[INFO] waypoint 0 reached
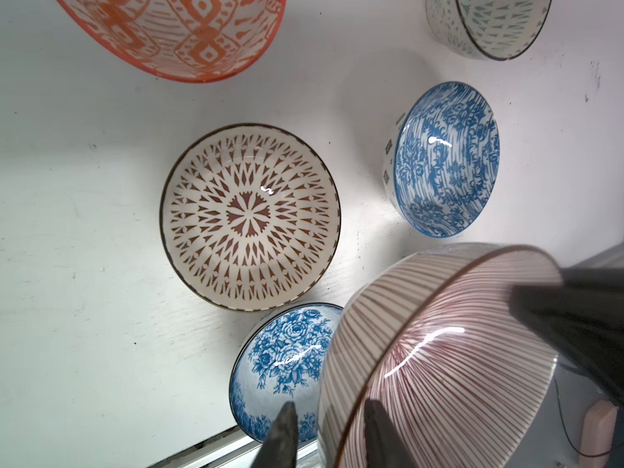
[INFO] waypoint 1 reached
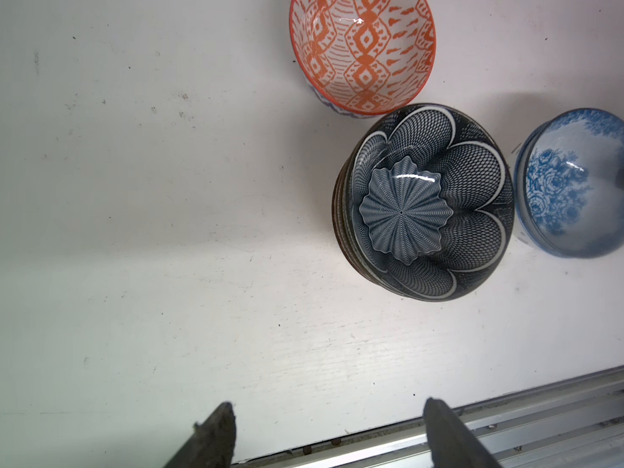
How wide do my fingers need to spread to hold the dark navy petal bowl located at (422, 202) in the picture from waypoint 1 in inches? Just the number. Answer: 4.5
